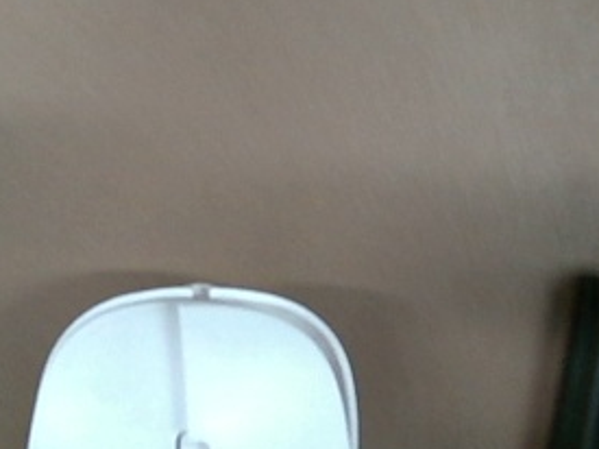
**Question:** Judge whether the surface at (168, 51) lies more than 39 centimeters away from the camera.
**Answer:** No

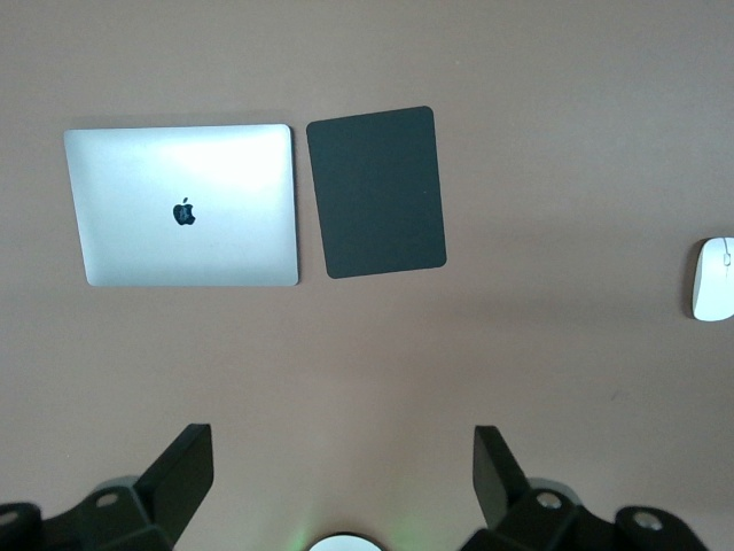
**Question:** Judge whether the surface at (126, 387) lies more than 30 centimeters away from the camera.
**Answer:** Yes

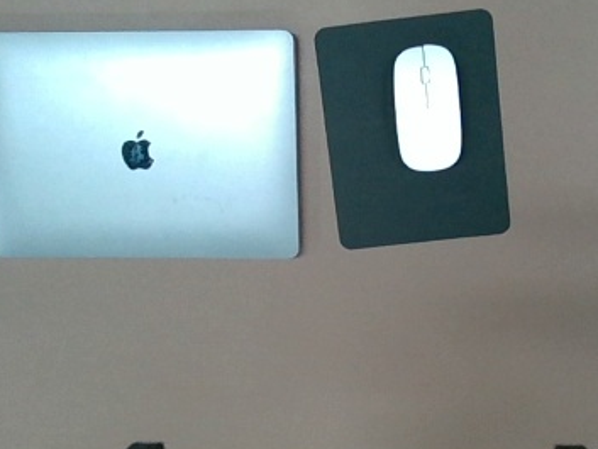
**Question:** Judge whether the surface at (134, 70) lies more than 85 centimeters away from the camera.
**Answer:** No

